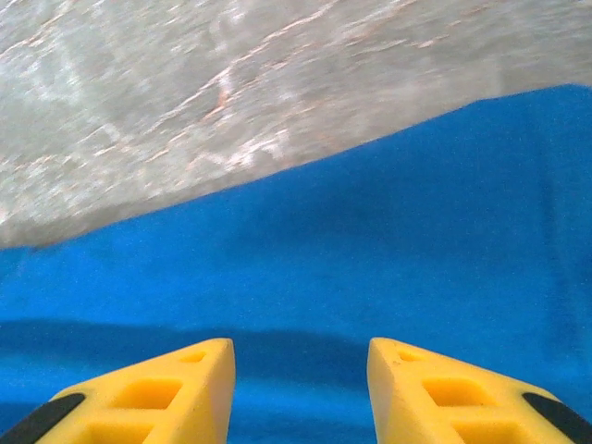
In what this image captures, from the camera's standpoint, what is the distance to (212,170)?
0.145 m

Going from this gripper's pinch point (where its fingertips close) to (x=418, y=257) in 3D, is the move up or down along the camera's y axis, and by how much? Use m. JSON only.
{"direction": "up", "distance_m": 0.021}

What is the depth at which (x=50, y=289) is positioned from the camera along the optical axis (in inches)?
6.12

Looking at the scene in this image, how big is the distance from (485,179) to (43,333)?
191 mm

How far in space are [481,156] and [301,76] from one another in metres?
0.071

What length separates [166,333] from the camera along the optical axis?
5.88 inches

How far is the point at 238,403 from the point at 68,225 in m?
0.107

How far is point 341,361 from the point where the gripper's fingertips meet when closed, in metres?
0.053

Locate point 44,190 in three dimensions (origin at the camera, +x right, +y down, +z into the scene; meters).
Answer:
(-0.114, -0.013, 0.160)

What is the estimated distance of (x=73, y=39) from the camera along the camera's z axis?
15.0 cm

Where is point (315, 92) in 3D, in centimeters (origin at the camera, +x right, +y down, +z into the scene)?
(0.6, -4.7, 13.5)

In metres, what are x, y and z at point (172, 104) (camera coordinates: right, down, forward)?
(-0.051, -0.046, 0.145)

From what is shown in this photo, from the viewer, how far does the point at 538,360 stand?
12.9 cm

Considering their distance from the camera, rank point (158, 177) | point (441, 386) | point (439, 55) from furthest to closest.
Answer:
point (158, 177) > point (439, 55) > point (441, 386)

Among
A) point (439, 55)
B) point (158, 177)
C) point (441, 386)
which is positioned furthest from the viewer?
point (158, 177)

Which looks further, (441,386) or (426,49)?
(426,49)

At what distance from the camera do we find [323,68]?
133mm

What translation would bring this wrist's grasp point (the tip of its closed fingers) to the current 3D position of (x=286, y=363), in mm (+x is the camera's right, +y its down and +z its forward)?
(-6, 22, 49)

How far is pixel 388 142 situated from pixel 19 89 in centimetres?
16.0

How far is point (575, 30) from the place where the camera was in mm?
118

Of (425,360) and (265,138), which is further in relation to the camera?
(265,138)

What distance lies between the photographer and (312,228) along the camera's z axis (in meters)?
0.137

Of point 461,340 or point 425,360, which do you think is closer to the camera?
point 425,360

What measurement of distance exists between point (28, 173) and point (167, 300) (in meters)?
0.087

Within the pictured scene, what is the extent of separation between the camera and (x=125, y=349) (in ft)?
0.498

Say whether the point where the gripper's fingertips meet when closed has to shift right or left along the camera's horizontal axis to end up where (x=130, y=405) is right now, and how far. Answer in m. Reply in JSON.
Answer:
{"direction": "left", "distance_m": 0.033}

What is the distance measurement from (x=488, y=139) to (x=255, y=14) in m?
0.096
